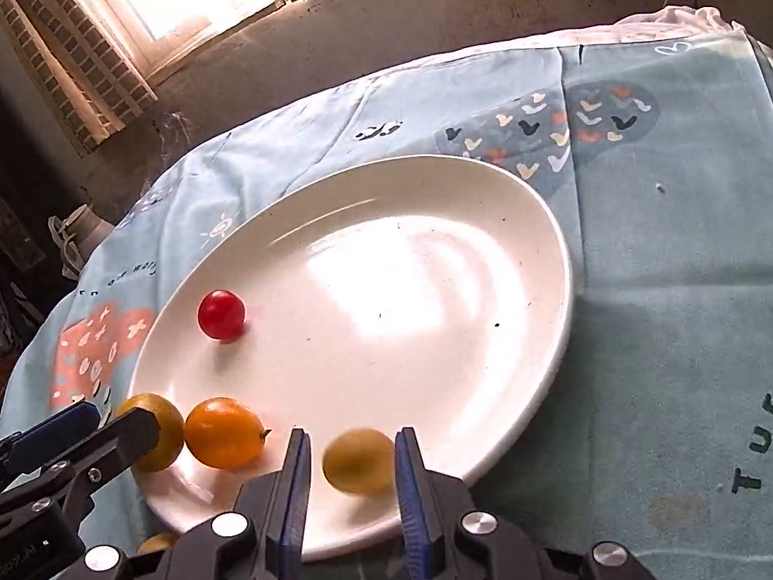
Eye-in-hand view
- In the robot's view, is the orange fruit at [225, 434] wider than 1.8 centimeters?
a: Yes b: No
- a
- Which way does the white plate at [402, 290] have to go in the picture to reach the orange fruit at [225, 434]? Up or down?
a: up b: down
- b
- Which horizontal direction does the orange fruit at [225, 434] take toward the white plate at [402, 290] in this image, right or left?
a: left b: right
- b
